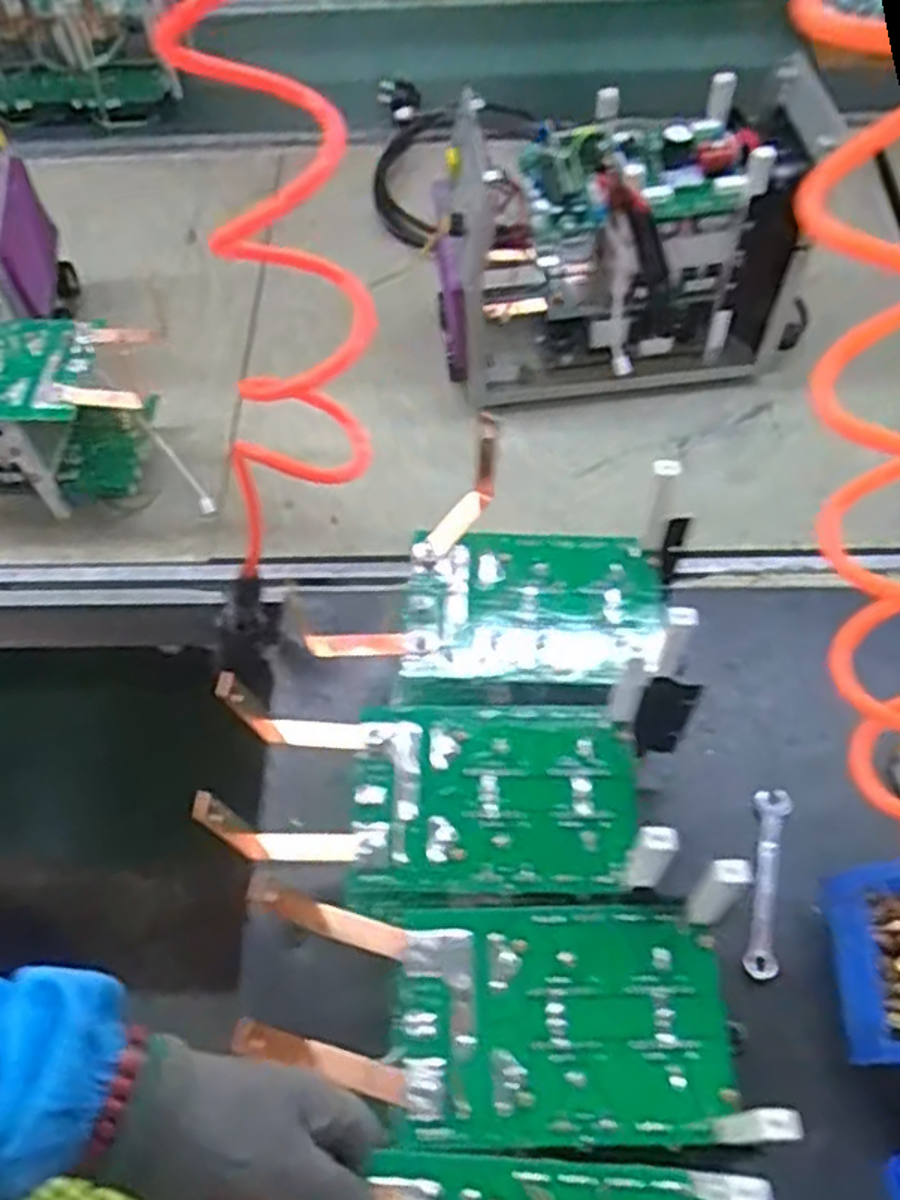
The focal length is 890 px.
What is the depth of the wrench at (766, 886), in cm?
61.3
